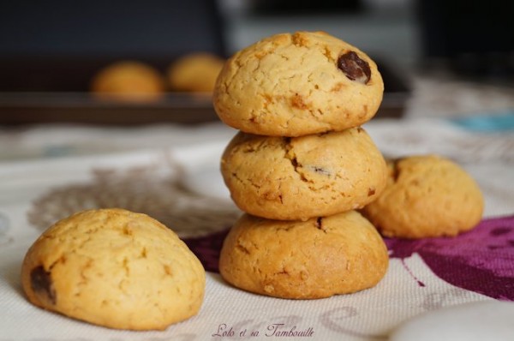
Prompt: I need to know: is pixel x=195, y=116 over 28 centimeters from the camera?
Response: Yep

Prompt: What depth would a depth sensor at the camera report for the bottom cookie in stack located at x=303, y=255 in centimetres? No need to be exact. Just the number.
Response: 36

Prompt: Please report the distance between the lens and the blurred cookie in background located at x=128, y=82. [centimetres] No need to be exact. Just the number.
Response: 71

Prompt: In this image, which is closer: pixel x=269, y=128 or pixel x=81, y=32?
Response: pixel x=269, y=128

